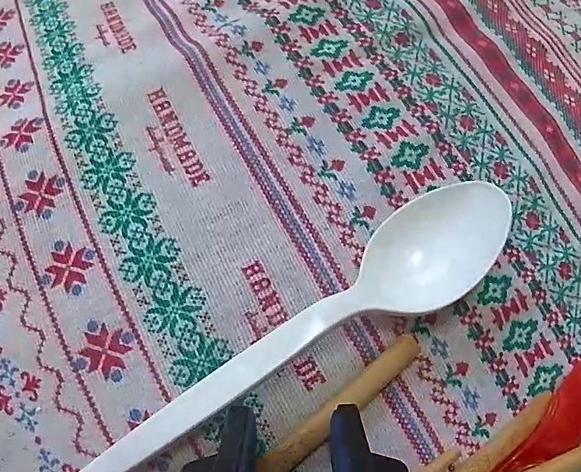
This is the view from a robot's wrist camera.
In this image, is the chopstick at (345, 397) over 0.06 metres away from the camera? Yes
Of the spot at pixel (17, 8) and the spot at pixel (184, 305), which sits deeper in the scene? The spot at pixel (17, 8)
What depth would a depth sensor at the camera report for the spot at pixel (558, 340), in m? 0.145 metres
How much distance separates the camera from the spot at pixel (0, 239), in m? 0.137 metres
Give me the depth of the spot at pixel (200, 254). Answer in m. 0.142 metres
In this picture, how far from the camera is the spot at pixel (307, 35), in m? 0.178 metres
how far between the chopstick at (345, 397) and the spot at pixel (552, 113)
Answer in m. 0.151 metres
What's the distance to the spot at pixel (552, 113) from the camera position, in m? 0.182 metres
